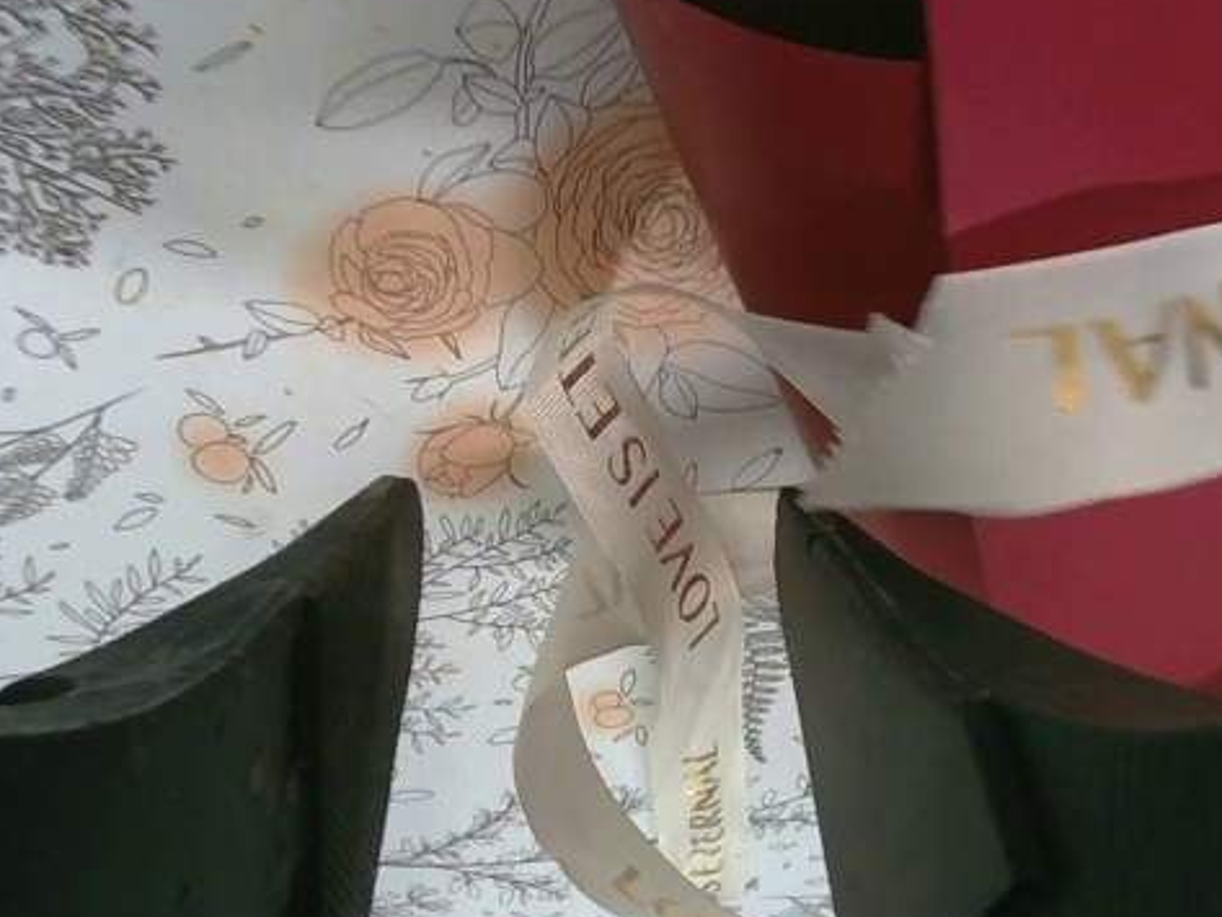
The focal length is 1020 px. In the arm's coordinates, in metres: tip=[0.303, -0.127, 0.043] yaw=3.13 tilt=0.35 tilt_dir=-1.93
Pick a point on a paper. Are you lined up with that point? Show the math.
Paper: at (1143, 89)
Going straight down, the gripper lands at: (576, 399)
Error right in the image ~ 0.044 m
Error up in the image ~ 0.069 m
Image right, in the arm's axes = (cos(yaw), sin(yaw)) = (cos(3.13), sin(3.13)) = (-1.000, 0.012)
Image up, in the arm's axes = (-sin(yaw), cos(yaw)) = (-0.012, -1.000)
Move = error right * image right + error up * image up = 0.044 * (-1.000, 0.012) + 0.069 * (-0.012, -1.000) = (-0.045, -0.068) m
Goal = tip + move = (0.303, -0.127) + (-0.045, -0.068) = (0.258, -0.195) m
Length of the move = sqrt((-0.045)**2 + (-0.068)**2) = 0.082 m
Lined up (within 0.02 m)? 0.082 >= 0.02, so no
